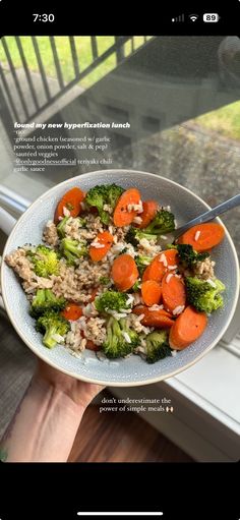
I'm about to grab the sliced carrot at <203, 236>. How wide is it in centimeters? Leave out the unit.
Answer:
2.3
For a 1 cm opening, is the broccoli floret at <52, 328> narrow enough?
Answer:
no
how big is the sliced carrot at <203, 236> lengthwise
I need it in centimeters. Leave out the unit.
Answer:
4.1
Checking: how far is the broccoli floret at <52, 328> from my camera right now in centimeters? Leave out the unit.
Answer:
43.2
